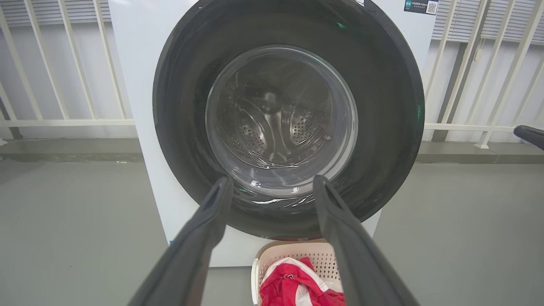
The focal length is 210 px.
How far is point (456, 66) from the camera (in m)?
1.370
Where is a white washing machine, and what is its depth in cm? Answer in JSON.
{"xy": [274, 87], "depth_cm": 44.7}
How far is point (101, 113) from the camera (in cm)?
134.8
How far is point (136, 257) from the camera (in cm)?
71.3
